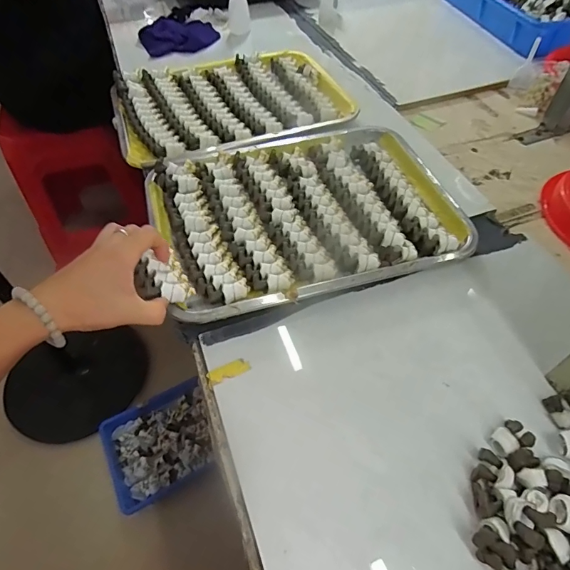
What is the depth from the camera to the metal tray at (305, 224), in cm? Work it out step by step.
Opposite edges: (137, 287), (461, 207)
Real span across the line of sight ~ 40.3 cm
Span in the image = sqrt((461 - 137)**2 + (287 - 207)**2) = 334 px
Focal length ~ 410 px
Depth = focal length * real span / span in the image = 410 * 40.3 / 334 = 49.5 cm
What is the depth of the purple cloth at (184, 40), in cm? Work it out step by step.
Opposite edges: (139, 41), (218, 31)
Real span across the line of sight ~ 16.1 cm
Span in the image = sqrt((218 - 139)**2 + (41 - 31)**2) = 80 px
Depth = focal length * real span / span in the image = 410 * 16.1 / 80 = 82.5 cm
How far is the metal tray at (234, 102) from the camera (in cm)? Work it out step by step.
Opposite edges: (114, 127), (347, 94)
Real span across the line of sight ~ 36.8 cm
Span in the image = sqrt((347 - 114)**2 + (127 - 94)**2) = 235 px
Depth = focal length * real span / span in the image = 410 * 36.8 / 235 = 64.2 cm
